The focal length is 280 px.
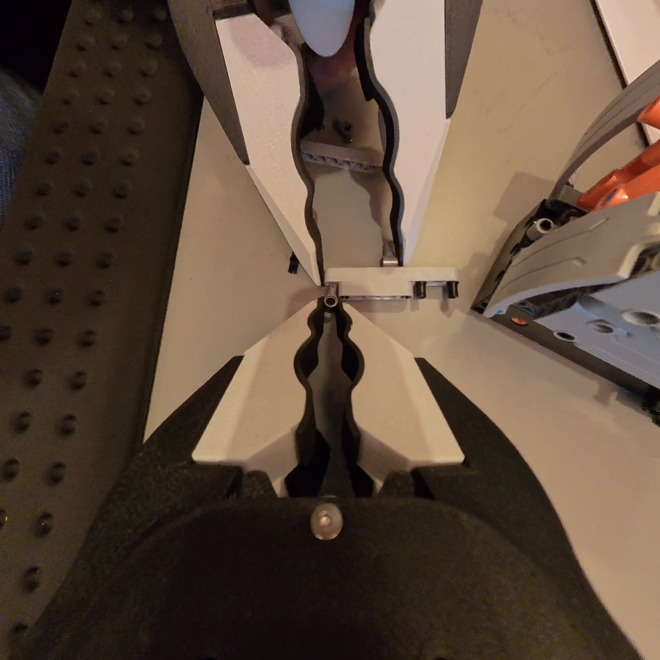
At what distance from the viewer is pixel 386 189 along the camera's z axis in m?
0.169

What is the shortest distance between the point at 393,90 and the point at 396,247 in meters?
0.063

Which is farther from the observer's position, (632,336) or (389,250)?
(389,250)

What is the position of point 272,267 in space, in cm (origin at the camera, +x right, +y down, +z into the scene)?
(-3.5, -3.7, 16.5)

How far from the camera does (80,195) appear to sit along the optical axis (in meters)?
0.161

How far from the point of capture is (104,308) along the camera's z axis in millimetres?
148

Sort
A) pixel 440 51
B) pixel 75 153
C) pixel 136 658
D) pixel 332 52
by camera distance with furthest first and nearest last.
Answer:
pixel 75 153 > pixel 332 52 > pixel 440 51 > pixel 136 658

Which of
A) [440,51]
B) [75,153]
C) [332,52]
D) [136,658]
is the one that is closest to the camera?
[136,658]

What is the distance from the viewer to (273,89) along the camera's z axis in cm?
9.9

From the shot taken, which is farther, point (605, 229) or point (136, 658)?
point (605, 229)

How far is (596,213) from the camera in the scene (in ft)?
0.250

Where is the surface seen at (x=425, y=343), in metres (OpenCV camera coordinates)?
(0.051, 0.007, 0.149)

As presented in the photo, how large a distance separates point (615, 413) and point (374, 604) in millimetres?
162

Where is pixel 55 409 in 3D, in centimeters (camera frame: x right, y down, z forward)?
(-13.6, 4.0, 13.8)

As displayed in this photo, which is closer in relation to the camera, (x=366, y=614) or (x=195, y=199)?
(x=366, y=614)

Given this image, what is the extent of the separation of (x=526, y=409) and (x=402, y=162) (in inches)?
5.14

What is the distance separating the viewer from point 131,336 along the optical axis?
149 mm

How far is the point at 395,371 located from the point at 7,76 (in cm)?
34.0

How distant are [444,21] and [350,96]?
111mm

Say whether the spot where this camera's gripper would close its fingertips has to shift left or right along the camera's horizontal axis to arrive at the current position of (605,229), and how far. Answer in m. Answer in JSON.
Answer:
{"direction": "right", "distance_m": 0.070}

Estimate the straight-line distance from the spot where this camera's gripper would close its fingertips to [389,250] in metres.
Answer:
0.045

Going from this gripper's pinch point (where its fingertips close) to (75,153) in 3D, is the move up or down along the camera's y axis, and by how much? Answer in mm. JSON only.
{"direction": "up", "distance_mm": 91}

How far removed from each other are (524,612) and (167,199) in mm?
217

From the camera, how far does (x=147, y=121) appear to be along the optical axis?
17.0cm

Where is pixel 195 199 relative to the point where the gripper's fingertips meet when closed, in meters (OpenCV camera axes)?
(-0.087, -0.069, 0.026)

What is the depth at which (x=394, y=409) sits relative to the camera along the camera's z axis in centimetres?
7.6

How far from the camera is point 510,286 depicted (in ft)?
0.312
